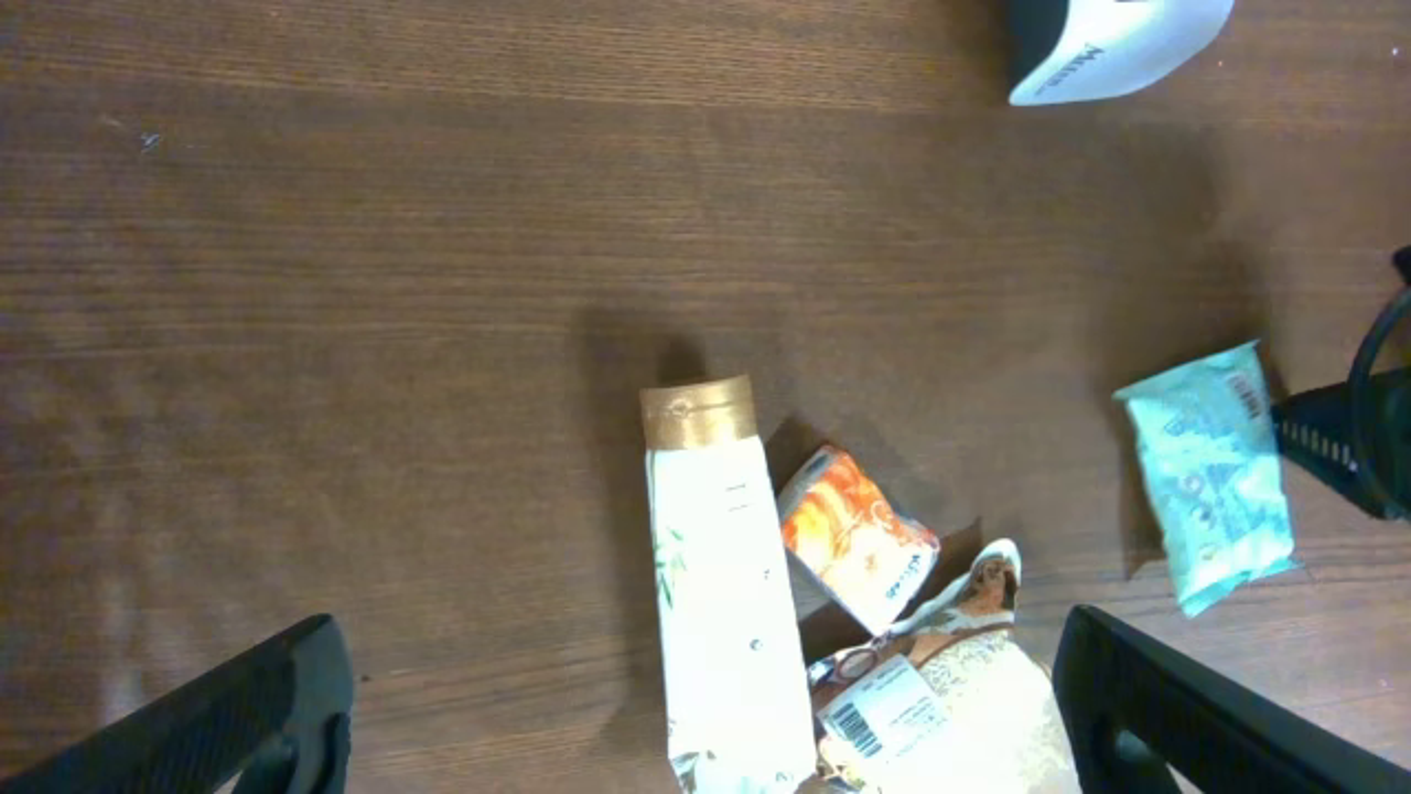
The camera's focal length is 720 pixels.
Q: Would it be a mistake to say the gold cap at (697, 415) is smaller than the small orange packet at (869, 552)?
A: no
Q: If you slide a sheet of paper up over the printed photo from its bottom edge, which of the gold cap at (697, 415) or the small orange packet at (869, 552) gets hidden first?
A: the small orange packet
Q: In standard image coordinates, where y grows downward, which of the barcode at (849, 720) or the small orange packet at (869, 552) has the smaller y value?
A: the small orange packet
